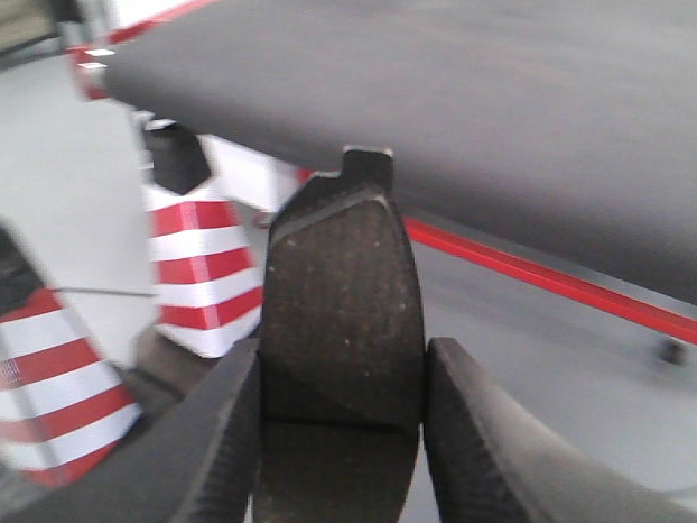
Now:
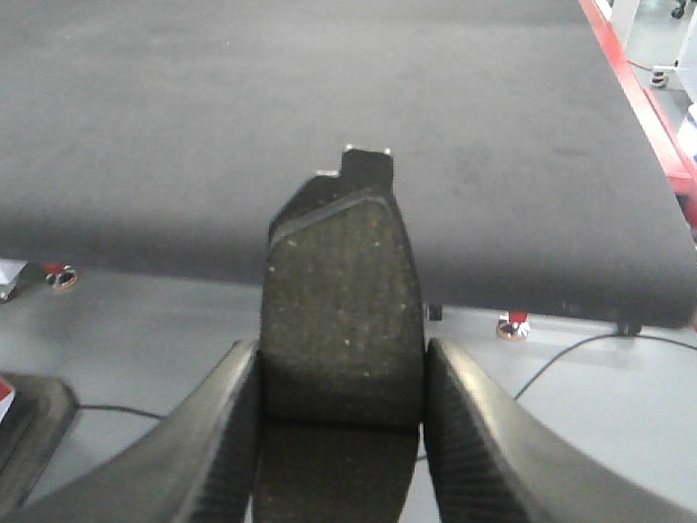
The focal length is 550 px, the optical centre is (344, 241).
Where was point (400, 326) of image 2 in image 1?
moved
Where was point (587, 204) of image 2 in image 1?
out of view
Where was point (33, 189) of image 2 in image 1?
[408, 137]
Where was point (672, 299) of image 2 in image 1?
out of view
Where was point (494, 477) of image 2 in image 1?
on the gripper
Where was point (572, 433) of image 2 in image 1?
out of view
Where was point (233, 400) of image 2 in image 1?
on the gripper
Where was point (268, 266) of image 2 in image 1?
moved
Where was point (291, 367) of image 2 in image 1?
moved
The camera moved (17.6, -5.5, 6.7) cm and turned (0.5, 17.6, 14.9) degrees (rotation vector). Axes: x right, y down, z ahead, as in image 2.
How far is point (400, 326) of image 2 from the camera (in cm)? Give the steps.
Same point in image 1: it moved, so can't triangulate
Estimated depth ~ 11.2 cm
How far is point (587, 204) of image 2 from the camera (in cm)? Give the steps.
Same point in image 1: out of view, so can't triangulate
Estimated depth ~ 56.2 cm
